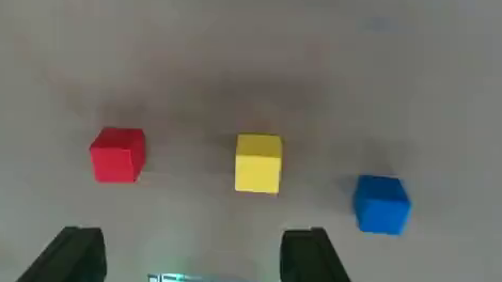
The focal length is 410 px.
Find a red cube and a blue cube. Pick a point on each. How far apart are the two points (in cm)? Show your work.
Red cube: at (118, 150), depth ≈ 46.2 cm
Blue cube: at (381, 199), depth ≈ 46.9 cm
Difference in the image plane ≈ 30.4 cm
Depth difference = 46.9 - 46.2 = 0.7 cm
Distance = √(difference in the image plane² + depth difference²) = √(30.4² + 0.7²) = 30.4 cm
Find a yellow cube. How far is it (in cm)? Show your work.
Pixel: (260, 151)
Opposite edges: (256, 191), (260, 135)
Apparent span = √((260 - 256)² + (191 - 135)²) = 56 px
True span ≈ 6.6 cm
Depth = focal length · true span / apparent span = 410 · 6.6 / 56 = 48.3 cm
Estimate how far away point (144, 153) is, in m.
0.52
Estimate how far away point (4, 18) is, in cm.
46.1
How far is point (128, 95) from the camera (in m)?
0.49
